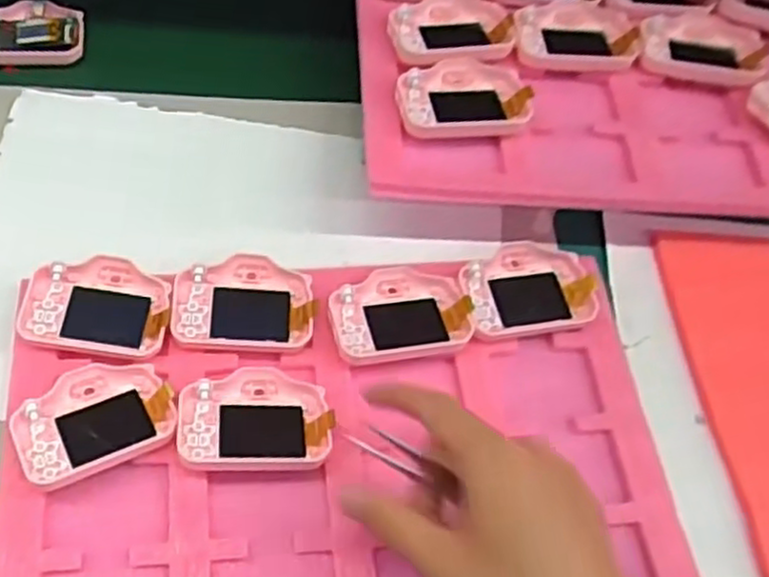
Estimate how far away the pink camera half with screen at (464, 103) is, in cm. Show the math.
Endpoints: (394, 98), (533, 93)
Real size ≈ 9.2 cm
Size in the image = √((533 − 394)² + (98 − 93)²) = 139 px
Focal length ≈ 760 px
Depth = focal length × real size ÷ size in the image = 760 × 9.2 ÷ 139 = 50.3 cm
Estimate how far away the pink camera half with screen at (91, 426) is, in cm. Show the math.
Endpoints: (14, 449), (171, 386)
Real size ≈ 9.4 cm
Size in the image = √((171 − 14)² + (449 − 386)²) = 169 px
Depth = focal length × real size ÷ size in the image = 760 × 9.4 ÷ 169 = 42.3 cm
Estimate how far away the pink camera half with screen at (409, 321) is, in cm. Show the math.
Endpoints: (331, 324), (470, 303)
Real size ≈ 8.8 cm
Size in the image = √((470 − 331)² + (324 − 303)²) = 141 px
Depth = focal length × real size ÷ size in the image = 760 × 8.8 ÷ 141 = 47.4 cm
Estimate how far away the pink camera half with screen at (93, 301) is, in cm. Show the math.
Endpoints: (21, 294), (169, 313)
Real size ≈ 9.0 cm
Size in the image = √((169 − 21)² + (313 − 294)²) = 149 px
Depth = focal length × real size ÷ size in the image = 760 × 9.0 ÷ 149 = 45.9 cm
